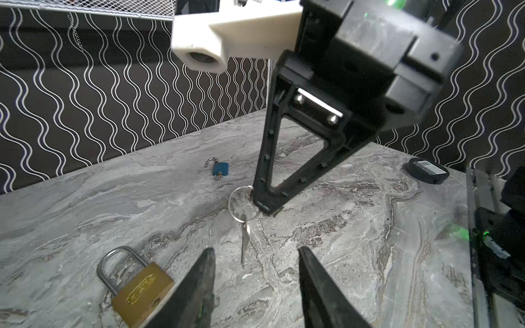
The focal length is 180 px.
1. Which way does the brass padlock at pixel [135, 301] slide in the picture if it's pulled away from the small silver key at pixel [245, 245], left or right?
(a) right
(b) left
b
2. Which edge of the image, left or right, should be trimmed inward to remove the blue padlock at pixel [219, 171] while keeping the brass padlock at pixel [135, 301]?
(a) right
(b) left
a
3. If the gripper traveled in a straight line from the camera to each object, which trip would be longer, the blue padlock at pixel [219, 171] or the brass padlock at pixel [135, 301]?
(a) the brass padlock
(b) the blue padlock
b
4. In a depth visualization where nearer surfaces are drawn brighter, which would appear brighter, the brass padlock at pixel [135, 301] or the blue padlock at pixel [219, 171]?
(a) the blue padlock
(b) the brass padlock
b
